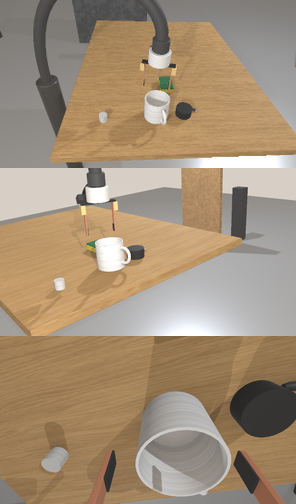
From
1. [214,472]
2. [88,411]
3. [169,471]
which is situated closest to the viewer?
[214,472]

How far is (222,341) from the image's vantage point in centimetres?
17.6

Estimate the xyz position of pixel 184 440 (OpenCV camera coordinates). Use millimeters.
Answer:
(54, 30, 239)

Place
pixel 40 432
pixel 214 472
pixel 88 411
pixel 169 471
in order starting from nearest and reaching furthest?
pixel 214 472 → pixel 169 471 → pixel 88 411 → pixel 40 432

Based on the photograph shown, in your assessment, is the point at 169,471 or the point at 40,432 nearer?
the point at 169,471

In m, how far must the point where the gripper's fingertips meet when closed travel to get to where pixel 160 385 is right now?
0.11

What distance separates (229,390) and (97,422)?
0.18 metres

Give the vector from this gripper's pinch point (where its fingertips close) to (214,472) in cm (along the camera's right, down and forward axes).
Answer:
(5.1, 2.9, 5.3)

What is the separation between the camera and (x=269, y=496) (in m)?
0.09

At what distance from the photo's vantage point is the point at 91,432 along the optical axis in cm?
24.4

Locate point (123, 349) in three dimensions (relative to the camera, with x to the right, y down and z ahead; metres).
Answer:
(-0.029, -0.081, 0.185)

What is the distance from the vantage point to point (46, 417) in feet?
0.77

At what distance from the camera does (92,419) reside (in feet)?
0.77

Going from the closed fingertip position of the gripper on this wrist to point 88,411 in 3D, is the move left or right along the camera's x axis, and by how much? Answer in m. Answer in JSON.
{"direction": "left", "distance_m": 0.104}

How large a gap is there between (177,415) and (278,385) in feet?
0.41

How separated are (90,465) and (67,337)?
0.648ft

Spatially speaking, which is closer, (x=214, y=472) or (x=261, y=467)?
(x=214, y=472)

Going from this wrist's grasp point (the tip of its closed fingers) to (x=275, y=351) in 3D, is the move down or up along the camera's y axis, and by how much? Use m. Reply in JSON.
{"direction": "up", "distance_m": 0.103}

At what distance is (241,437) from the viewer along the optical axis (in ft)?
0.78

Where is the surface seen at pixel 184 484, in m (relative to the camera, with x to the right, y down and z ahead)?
(0.042, 0.074, 0.184)

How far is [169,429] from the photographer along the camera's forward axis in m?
0.13

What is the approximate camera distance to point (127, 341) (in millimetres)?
180

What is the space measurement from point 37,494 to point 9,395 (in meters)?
0.21

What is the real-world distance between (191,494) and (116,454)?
0.446ft

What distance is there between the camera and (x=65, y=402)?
0.22m

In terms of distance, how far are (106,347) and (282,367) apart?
20.5 cm

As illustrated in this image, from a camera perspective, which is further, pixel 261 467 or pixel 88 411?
pixel 261 467
